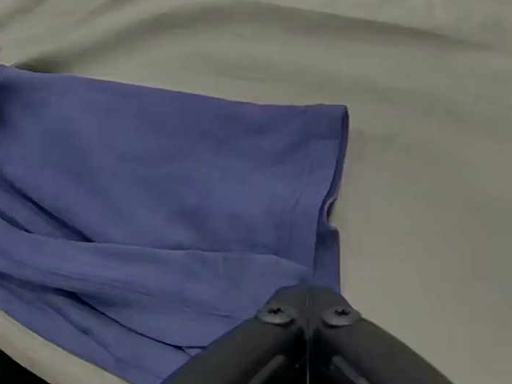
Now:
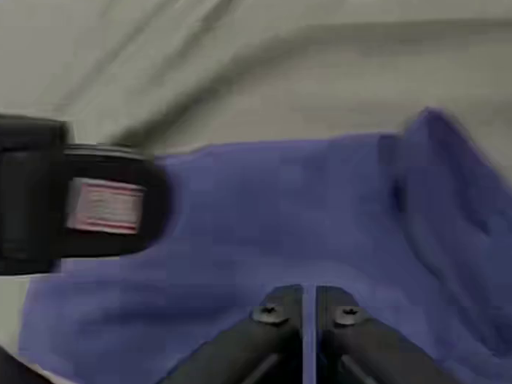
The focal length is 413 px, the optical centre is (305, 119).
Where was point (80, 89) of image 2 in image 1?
[10, 16]
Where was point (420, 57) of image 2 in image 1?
[324, 44]
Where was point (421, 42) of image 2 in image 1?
[328, 33]
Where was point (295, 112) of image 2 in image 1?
[206, 67]
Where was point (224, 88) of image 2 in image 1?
[148, 38]
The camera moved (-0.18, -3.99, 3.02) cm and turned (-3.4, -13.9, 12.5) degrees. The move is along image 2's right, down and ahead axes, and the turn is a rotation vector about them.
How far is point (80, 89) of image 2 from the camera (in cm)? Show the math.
Same point in image 1: (10, 16)
Lens distortion: too large to triangulate
Depth by eye ≈ 38.9 cm
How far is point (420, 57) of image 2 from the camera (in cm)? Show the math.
Same point in image 1: (324, 44)
Lens distortion: small
Without the rotation = (324, 44) rotated by (3.4, 13.9, -12.5) degrees = (407, 1)
Disparity in y = 1 − 57 = -56 px
Pixels from centre = 1 − 119 = -118 px
Depth = (focal length × move down − pixels from centre × move ahead) ÷ disparity = (413 × (-3.99) − (-118) × 3.02) ÷ (-56) = (-1647.87 − (-356.36)) ÷ (-56) = -1291.51 ÷ (-56) = 23.1 cm
